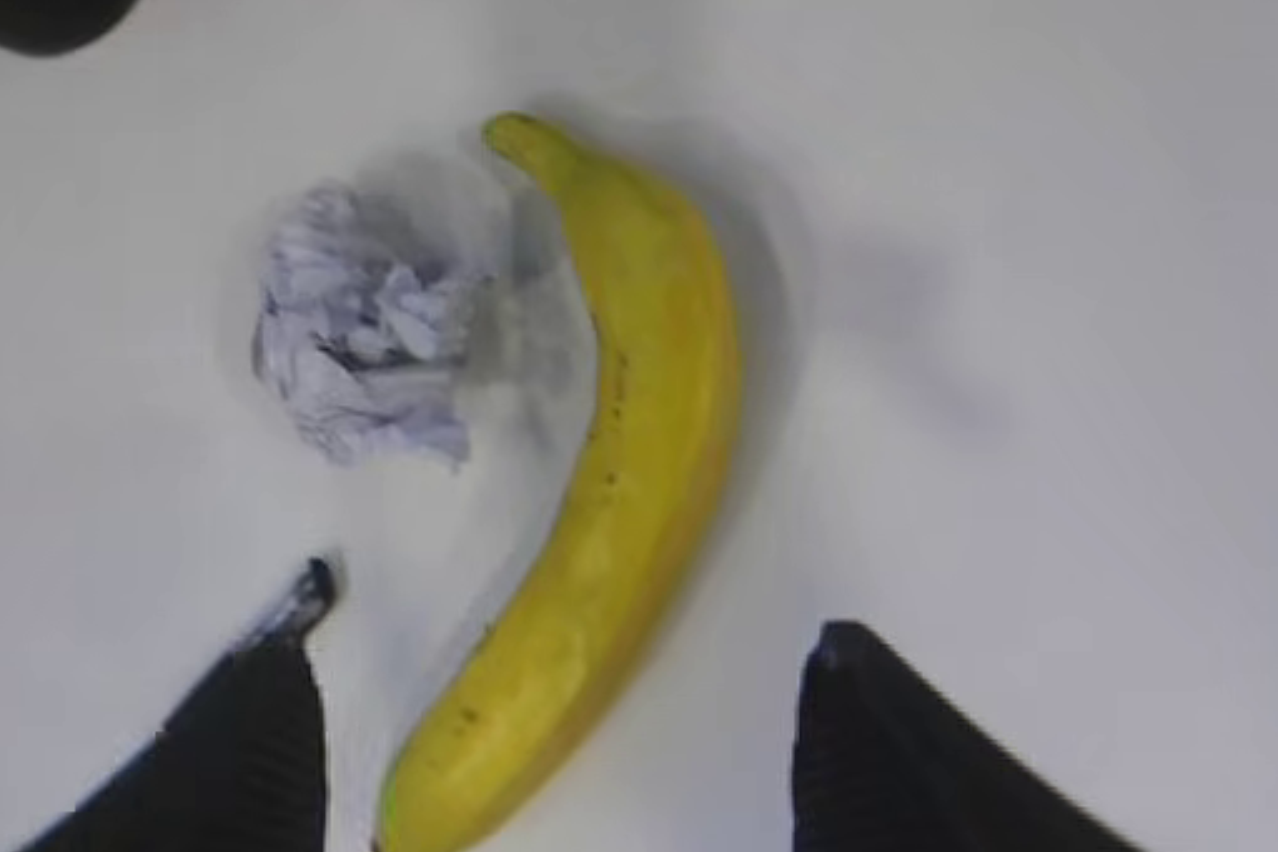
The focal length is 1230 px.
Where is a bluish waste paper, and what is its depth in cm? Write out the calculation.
Position in the image: (369, 306)
Opposite edges: (260, 316), (467, 337)
Size in pixels = √((467 − 260)² + (337 − 316)²) = 208 px
Real size ≈ 5.3 cm
Distance = focal length × real size ÷ size in pixels = 1230 × 5.3 ÷ 208 = 31.3 cm
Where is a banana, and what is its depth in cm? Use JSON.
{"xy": [547, 670], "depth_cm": 28.9}
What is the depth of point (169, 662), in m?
0.362
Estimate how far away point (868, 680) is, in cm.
10.2
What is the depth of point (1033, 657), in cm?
29.0
